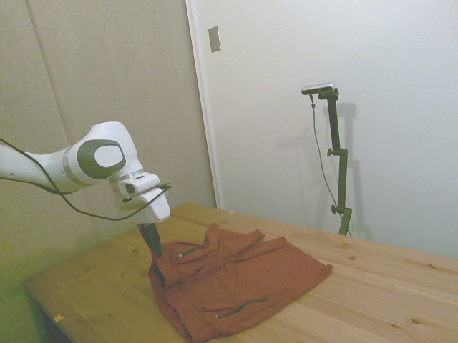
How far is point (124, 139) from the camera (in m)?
0.648
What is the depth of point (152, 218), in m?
0.636
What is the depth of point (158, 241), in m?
0.705
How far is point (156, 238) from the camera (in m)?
0.700
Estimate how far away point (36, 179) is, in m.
0.577
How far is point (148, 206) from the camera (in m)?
0.630
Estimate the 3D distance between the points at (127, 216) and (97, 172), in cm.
19.2
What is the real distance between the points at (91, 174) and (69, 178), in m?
0.051
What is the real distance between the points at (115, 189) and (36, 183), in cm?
15.5
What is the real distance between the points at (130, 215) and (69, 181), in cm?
17.4
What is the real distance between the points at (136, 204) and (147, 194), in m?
0.072
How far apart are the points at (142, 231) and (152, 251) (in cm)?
5.7
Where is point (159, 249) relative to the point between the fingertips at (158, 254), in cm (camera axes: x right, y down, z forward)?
0.5, -1.3, -0.7
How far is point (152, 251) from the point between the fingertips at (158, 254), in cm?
1.8
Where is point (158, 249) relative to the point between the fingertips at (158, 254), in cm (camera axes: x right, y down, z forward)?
0.3, -1.6, -1.0
